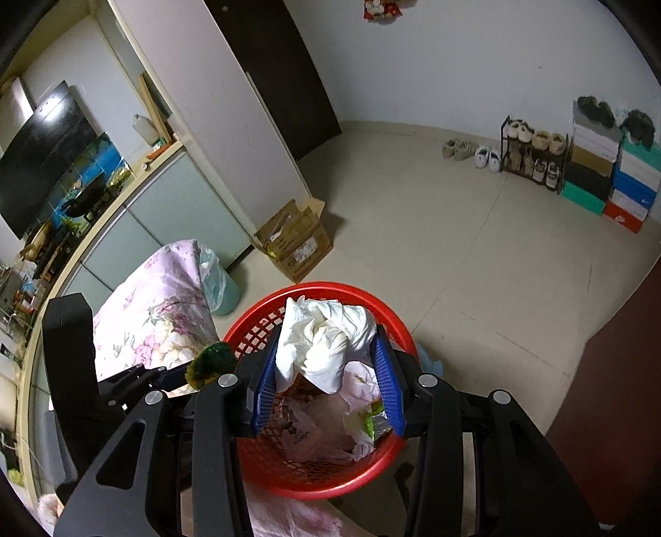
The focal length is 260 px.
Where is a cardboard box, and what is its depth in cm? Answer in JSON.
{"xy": [294, 241], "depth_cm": 107.4}
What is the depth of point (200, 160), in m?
0.90
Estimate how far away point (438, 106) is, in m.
1.35
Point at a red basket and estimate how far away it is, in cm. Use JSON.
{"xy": [265, 466], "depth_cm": 17.7}
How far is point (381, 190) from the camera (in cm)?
139.0
